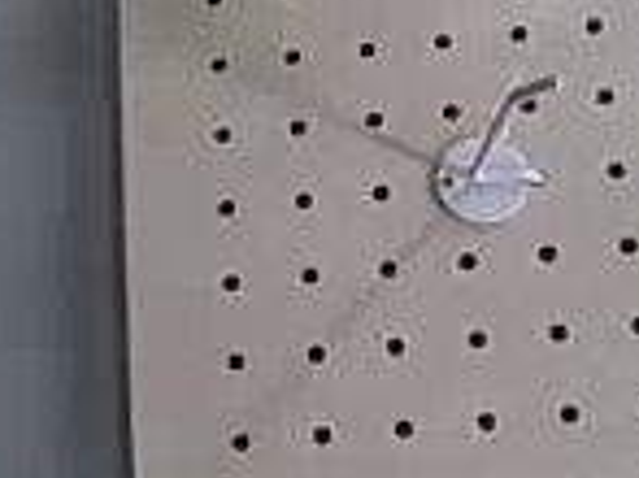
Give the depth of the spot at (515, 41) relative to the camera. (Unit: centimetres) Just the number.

36.5

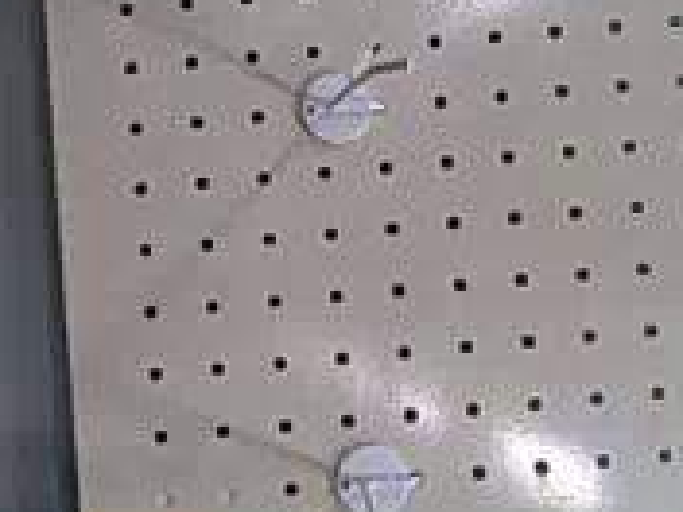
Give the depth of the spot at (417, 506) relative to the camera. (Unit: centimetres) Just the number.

40.1

